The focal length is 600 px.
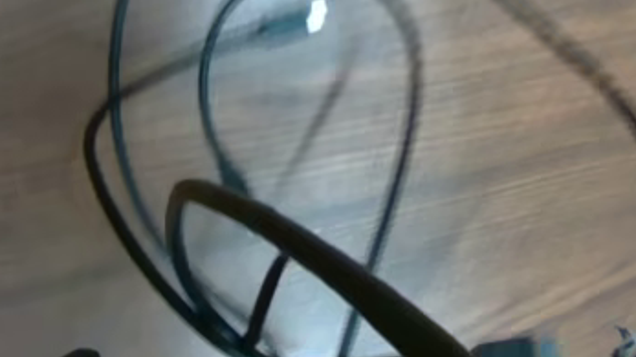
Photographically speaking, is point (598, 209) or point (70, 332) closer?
point (70, 332)

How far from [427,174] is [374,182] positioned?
0.102 ft

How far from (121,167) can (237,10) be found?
0.09m

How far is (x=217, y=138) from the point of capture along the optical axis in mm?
301

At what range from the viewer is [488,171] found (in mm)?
336

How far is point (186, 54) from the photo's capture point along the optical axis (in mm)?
288

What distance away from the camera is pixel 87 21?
27.6 centimetres

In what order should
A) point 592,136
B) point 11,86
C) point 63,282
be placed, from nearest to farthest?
point 11,86 → point 63,282 → point 592,136

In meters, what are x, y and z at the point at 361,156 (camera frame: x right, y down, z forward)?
(0.024, -0.012, 0.319)

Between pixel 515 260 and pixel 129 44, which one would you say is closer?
pixel 129 44

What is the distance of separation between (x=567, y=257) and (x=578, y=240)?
0.49 inches

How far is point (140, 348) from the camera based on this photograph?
32.4 centimetres

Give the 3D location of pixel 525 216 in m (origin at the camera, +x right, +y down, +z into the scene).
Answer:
(0.125, 0.023, 0.349)

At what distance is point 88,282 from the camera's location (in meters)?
0.31

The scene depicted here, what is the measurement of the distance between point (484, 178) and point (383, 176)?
61mm

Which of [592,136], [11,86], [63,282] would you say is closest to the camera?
[11,86]

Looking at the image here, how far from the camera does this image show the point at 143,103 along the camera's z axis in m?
0.29

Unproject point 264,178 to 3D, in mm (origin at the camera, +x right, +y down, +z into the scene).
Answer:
(-27, 0, 312)

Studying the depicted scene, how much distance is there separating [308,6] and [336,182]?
9.2cm

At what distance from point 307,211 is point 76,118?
12.1cm

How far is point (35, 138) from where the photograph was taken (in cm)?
28.5

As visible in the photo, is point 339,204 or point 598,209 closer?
point 339,204

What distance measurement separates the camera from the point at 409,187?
32.9 centimetres
